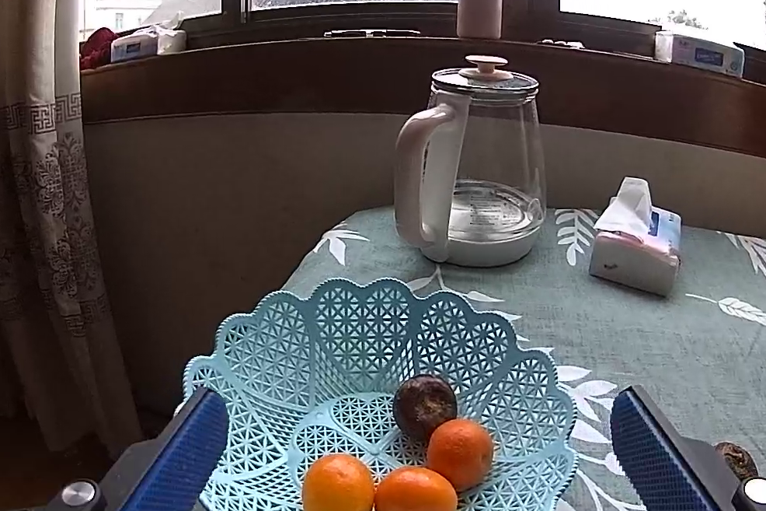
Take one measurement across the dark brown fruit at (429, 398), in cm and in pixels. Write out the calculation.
Actual size ~ 4.0 cm
Edge pixels: (399, 427), (447, 383)
Apparent size = sqrt((447 - 399)**2 + (427 - 383)**2) = 65 px
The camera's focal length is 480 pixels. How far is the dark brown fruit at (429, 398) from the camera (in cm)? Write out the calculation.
Distance from the camera = focal length * actual size / apparent size = 480 * 4.0 / 65 = 29.5 cm
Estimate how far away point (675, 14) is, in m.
0.682
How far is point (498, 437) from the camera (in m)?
0.275
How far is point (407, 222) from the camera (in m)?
0.443
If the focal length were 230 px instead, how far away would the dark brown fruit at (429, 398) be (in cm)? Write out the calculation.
Distance from the camera = focal length * actual size / apparent size = 230 * 4.0 / 65 = 14.2 cm
